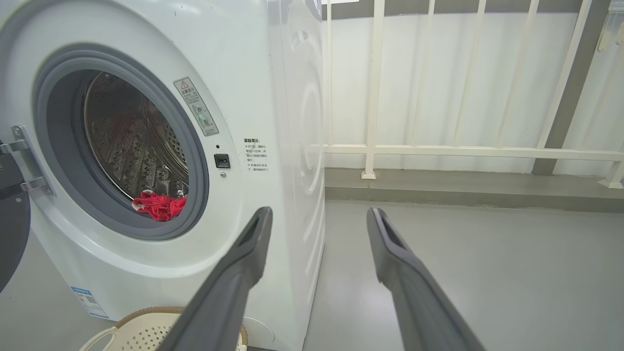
Prompt: Tell which is farther away: the surface at [152, 76] or the plain white wall @ [438, 73].
Response: plain white wall @ [438, 73]

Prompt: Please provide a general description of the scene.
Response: A white front-loading washing machine stands on the left with its door open and a red item inside, and a light-coloured basket sits below it. To the right are a grey floor, a cream-white railing and a pale wall. Two dark gripper fingers extend into view from the bottom of the photo.

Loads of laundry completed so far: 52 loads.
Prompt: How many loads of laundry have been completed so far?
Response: 52 loads.

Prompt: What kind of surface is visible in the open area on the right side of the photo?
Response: A smooth grey floor.

Prompt: Does the surface at [485, 157] appear deeper in the image than the surface at [546, 16]? (yes/no)
Response: Yes.

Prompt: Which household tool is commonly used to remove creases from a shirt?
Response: An iron.

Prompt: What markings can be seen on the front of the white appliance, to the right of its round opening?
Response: There is a label with a warning symbol, along with some lines of dark printed text.

Prompt: Has the point @ [567, 87] got more than 200 cm of space between it and the camera? (yes/no)
Response: No.

